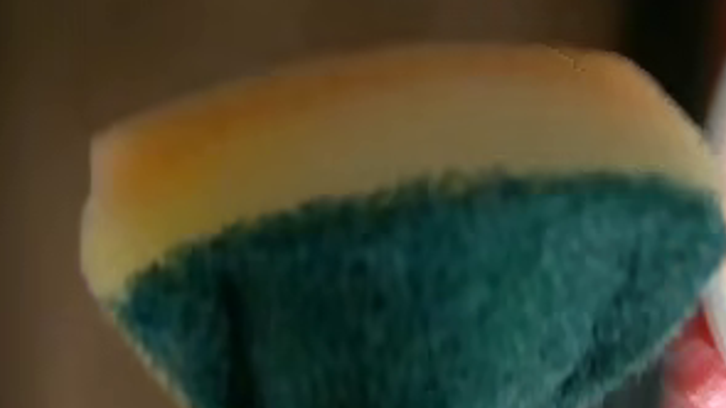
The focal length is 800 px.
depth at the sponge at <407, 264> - 7.4cm
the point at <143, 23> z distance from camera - 19.4cm
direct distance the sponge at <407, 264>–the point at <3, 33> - 15.7cm
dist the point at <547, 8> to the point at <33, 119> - 12.8cm
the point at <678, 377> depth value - 21.9cm
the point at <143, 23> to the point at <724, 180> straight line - 15.1cm
